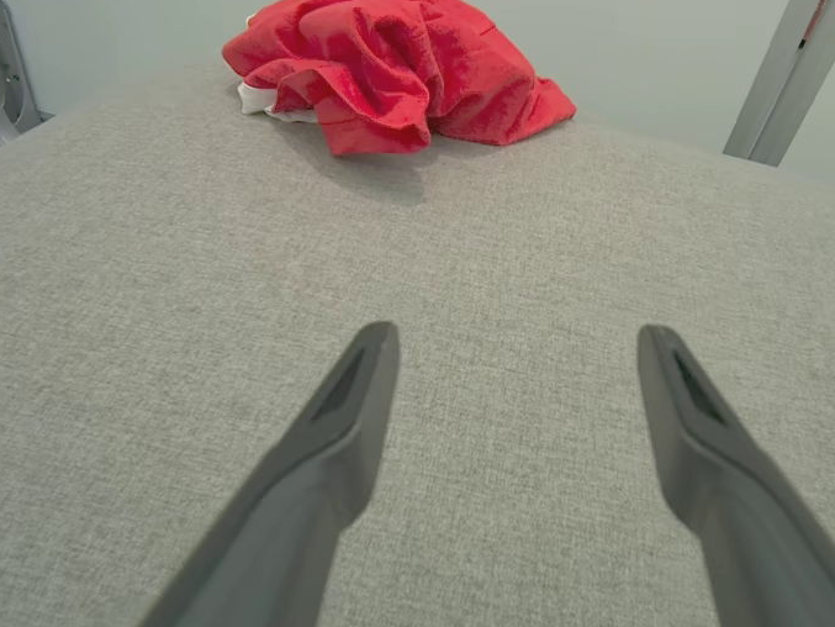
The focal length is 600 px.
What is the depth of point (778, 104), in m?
0.710
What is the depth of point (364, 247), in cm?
27.4
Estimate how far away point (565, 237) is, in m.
0.304
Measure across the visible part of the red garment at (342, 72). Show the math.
Actual size ≈ 16.8 cm
Edge pixels: (240, 76), (531, 65)
Apparent size = sqrt((531 - 240)^2 + (76 - 65)^2) = 291 px
